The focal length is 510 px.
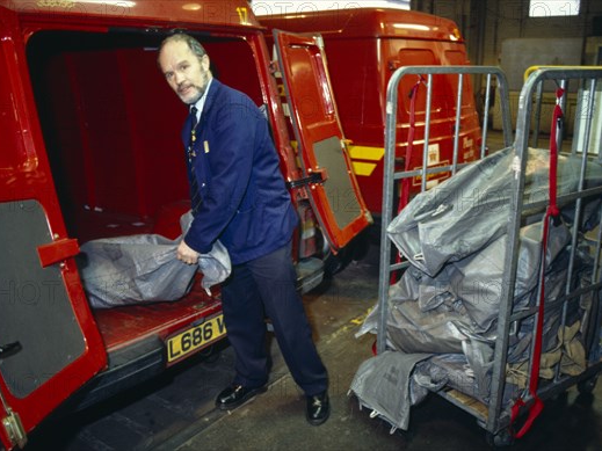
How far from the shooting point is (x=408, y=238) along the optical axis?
8.16 feet

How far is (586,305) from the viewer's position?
2726mm

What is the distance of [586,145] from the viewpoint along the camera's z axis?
2331 mm

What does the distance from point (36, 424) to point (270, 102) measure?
210 cm

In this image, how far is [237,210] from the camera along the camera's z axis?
8.20 feet

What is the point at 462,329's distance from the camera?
2.48 m

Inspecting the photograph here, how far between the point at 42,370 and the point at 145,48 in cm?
308

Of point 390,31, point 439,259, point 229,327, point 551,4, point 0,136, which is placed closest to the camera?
point 0,136

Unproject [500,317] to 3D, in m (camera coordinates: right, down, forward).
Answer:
(0.91, 0.42, 2.29)

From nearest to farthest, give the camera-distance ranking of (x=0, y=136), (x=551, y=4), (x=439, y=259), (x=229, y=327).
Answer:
(x=0, y=136)
(x=439, y=259)
(x=229, y=327)
(x=551, y=4)

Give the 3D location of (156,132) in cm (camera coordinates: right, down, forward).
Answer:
(-130, -83, 460)

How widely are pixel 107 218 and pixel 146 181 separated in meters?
0.54

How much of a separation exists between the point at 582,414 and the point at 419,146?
8.79 ft

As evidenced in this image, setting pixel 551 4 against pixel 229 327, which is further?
pixel 551 4

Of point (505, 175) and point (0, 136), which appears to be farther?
point (505, 175)

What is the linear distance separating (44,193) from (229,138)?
789 mm

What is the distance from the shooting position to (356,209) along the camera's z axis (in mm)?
3673

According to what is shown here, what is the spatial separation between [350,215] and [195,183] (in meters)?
1.36

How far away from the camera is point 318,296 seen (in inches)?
180

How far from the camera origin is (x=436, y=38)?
5.10 metres

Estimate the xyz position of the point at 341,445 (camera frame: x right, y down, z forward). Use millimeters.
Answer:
(216, 1169, 2680)

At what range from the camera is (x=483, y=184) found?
7.96ft

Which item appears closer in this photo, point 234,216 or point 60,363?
point 60,363
